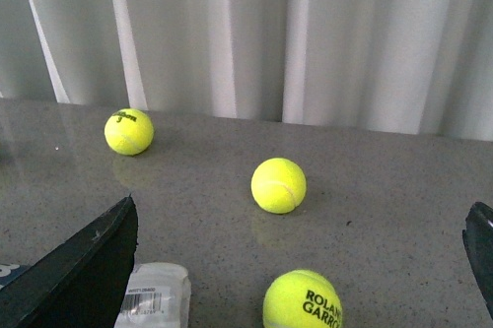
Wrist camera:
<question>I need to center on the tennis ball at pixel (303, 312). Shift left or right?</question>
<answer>Confirmed: right.</answer>
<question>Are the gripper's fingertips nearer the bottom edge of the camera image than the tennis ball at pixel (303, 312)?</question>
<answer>No.</answer>
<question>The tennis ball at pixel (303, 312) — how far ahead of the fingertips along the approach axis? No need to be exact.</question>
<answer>About 5 in.</answer>
